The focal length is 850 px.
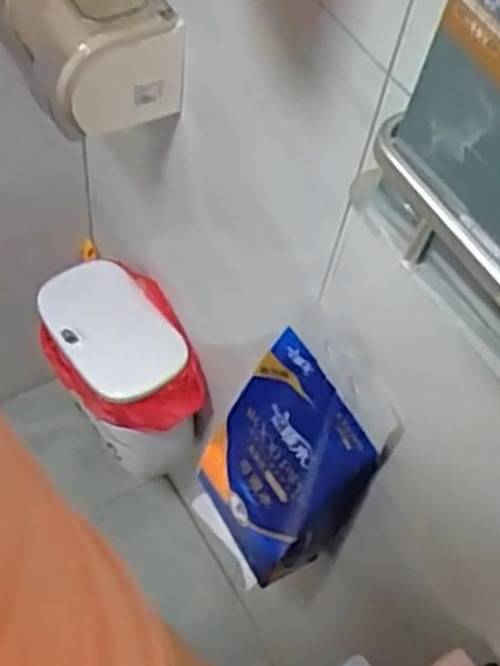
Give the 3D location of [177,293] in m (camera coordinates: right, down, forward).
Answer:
(-0.100, -0.055, 1.168)

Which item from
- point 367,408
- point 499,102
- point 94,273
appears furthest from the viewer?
point 94,273

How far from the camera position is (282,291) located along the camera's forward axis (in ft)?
3.010

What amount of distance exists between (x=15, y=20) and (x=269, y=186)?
315 mm

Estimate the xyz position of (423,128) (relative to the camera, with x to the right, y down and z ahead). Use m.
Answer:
(0.071, -0.084, 0.352)

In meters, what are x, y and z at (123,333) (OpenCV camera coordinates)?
(-0.178, 0.000, 1.189)

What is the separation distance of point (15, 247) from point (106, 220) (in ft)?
0.447

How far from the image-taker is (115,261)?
125.2 cm

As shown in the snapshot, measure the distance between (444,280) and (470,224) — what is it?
0.036 meters

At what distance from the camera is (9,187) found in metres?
1.148

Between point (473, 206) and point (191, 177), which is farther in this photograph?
point (191, 177)

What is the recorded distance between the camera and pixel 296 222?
0.819 m

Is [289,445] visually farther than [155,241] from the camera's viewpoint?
No

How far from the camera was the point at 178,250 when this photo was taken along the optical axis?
1096mm

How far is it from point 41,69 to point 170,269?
14.32 inches

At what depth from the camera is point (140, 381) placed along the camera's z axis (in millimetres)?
1154

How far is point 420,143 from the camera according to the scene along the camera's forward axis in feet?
1.163

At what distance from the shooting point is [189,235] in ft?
3.424

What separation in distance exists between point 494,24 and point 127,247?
95.7 centimetres

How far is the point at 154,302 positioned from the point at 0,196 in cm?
26.0

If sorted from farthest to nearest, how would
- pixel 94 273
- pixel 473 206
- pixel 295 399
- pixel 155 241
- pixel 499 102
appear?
1. pixel 94 273
2. pixel 155 241
3. pixel 295 399
4. pixel 473 206
5. pixel 499 102

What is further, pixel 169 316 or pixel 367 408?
pixel 169 316

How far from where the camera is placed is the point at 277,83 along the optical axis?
71.6 cm
